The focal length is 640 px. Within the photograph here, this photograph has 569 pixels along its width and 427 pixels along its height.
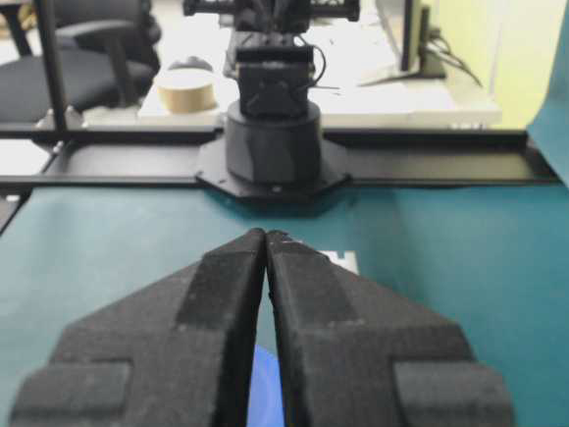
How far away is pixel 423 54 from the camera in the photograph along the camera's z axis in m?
1.329

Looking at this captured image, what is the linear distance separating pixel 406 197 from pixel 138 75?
4.252 ft

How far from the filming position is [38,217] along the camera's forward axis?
0.751 m

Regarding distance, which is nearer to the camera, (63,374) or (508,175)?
(63,374)

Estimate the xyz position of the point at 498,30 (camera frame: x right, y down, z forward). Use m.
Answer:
(0.650, -0.554, 1.953)

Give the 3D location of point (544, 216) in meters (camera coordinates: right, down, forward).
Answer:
(0.309, 0.004, 0.759)

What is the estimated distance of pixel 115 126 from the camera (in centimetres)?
96.1

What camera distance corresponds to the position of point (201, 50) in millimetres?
1434

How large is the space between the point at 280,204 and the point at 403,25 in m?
0.612

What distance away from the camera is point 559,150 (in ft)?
2.783

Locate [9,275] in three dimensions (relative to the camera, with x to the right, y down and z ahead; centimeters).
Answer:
(-28.2, 6.3, 64.9)

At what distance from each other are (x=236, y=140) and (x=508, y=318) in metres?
0.353

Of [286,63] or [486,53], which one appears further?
[486,53]

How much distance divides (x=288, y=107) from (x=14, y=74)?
1.519 m

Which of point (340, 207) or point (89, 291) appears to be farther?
point (340, 207)

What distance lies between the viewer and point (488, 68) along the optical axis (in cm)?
210.9

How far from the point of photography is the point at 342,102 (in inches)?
44.26

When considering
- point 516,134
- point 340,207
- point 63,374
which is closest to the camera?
point 63,374

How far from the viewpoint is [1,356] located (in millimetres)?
542

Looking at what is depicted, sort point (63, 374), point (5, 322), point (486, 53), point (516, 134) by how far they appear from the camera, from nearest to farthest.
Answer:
point (63, 374) < point (5, 322) < point (516, 134) < point (486, 53)

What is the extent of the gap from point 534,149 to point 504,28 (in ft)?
3.943

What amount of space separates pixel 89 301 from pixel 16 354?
8.7 centimetres

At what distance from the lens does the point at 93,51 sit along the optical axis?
205.7 centimetres
